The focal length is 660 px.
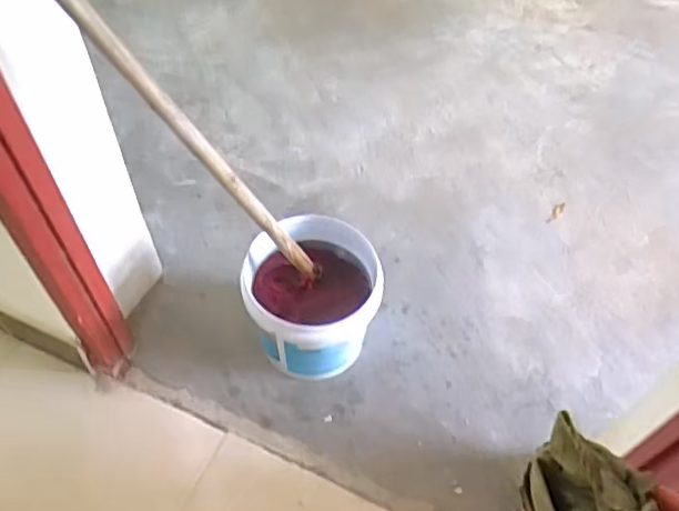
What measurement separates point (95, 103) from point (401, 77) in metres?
1.10

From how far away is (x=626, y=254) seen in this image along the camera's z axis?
1.65m

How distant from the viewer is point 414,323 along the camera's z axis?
4.900 feet

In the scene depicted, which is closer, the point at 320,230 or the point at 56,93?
the point at 56,93

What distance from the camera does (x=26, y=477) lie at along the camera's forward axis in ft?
4.29

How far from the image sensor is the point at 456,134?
5.934ft

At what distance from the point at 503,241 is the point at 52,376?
110.1 cm

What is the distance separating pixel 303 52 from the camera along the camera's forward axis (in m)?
2.02

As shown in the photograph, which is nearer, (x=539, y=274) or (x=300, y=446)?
(x=300, y=446)

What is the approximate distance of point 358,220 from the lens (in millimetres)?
1668

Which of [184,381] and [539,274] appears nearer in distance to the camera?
[184,381]

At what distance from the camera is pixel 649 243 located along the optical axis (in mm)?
1671

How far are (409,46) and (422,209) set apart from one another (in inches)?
26.80

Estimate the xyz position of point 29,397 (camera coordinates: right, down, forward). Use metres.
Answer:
(-0.666, 0.304, 1.409)

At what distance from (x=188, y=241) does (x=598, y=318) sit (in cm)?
98.6

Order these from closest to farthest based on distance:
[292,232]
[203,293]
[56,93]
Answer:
[56,93] → [292,232] → [203,293]

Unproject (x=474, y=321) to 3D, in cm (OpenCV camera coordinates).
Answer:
(30.7, 15.0, 149.6)

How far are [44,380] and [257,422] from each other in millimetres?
494

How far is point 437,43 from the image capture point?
2095 millimetres

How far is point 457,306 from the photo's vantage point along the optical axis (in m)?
1.52

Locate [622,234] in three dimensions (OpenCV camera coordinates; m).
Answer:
(0.727, -0.053, 1.683)

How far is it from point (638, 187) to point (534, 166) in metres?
0.30

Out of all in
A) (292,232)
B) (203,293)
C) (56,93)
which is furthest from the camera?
(203,293)
